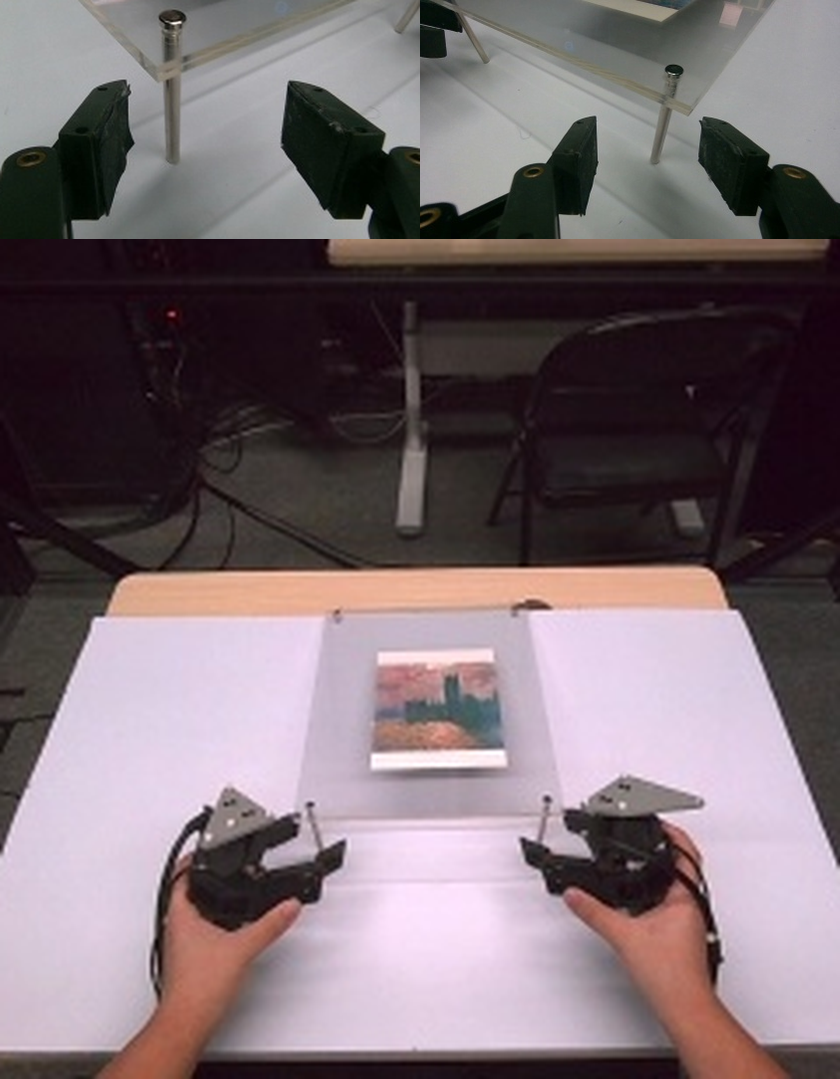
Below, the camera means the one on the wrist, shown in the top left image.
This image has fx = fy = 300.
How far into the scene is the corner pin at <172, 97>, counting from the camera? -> Close to 10.5 centimetres.
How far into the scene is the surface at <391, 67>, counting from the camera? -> Close to 21.3 centimetres.
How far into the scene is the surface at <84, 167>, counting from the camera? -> Close to 7.0 centimetres.
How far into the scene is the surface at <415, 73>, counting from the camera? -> Close to 21.5 centimetres.
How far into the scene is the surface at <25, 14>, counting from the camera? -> Close to 16.3 centimetres.
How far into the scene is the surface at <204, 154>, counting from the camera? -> Close to 14.1 centimetres.
